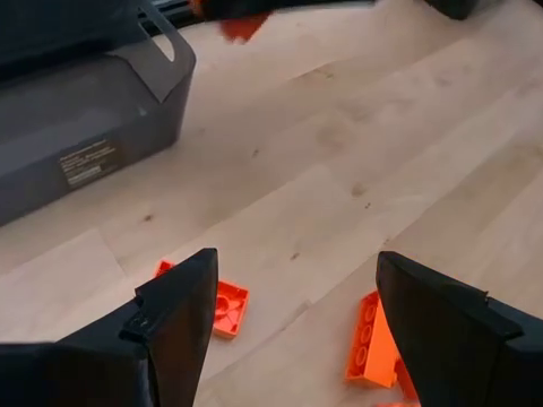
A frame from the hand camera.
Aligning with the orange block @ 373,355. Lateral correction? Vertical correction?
right: 6.3 cm and down: 11.9 cm
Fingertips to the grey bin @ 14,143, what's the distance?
~28.7 cm
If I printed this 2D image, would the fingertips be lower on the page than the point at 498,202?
yes
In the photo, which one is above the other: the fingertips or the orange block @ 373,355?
the fingertips
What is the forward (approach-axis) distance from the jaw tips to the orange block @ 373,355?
~9.7 cm
